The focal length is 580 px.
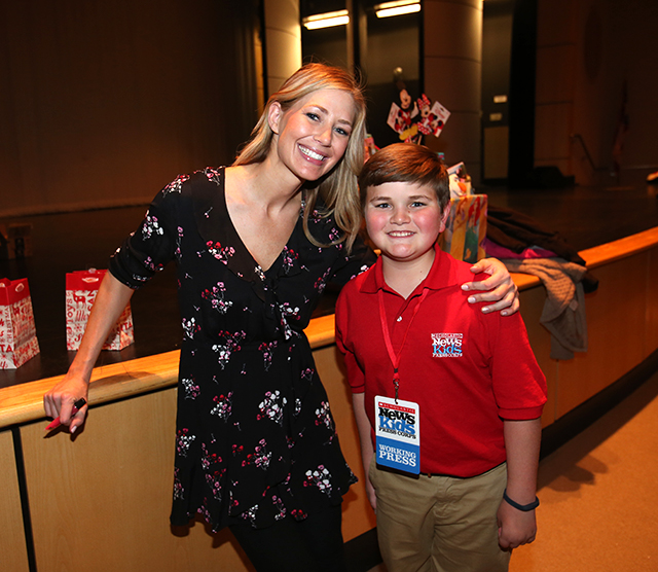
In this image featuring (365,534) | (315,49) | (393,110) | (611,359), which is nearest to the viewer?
(365,534)

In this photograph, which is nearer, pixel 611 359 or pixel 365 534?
pixel 365 534

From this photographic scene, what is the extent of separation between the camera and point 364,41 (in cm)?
974

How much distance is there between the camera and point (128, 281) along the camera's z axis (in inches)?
51.8

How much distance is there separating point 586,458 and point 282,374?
2.11m

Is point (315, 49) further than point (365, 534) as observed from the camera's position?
Yes

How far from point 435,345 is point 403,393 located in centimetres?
13

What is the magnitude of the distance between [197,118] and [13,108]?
12.4ft

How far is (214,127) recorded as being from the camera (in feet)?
43.0

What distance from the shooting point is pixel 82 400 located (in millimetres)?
1301

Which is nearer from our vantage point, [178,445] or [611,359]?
[178,445]

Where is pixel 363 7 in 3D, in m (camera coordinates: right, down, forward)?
(0.57, -4.61, 9.66)

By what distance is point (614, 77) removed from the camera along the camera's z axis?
1402 cm

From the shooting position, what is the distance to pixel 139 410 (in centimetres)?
150

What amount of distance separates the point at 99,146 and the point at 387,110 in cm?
551

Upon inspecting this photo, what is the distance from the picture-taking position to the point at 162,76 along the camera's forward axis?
466 inches

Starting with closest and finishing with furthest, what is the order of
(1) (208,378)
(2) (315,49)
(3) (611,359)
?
1. (1) (208,378)
2. (3) (611,359)
3. (2) (315,49)

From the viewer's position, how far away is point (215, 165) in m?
13.4

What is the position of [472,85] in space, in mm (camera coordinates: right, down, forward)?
(2512, -3503, 10195)

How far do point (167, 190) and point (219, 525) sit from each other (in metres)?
0.76

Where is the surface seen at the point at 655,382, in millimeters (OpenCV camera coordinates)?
(2123, 625, 3785)

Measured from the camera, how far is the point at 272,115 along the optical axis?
1385mm

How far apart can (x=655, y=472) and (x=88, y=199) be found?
35.3 ft
